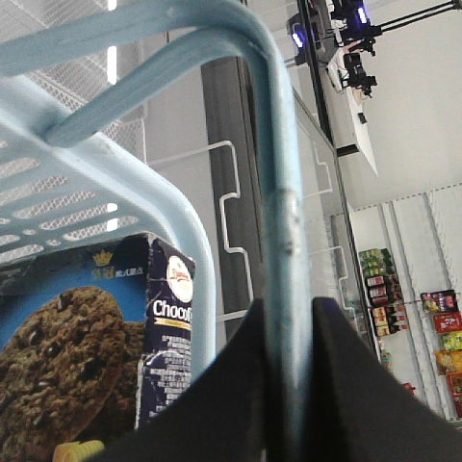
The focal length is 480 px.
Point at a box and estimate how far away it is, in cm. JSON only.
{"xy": [97, 317], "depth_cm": 21.0}
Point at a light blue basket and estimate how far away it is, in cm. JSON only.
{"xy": [61, 163], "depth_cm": 20.5}
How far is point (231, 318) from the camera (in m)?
0.805
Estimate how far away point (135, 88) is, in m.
0.157
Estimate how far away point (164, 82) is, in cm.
15.3
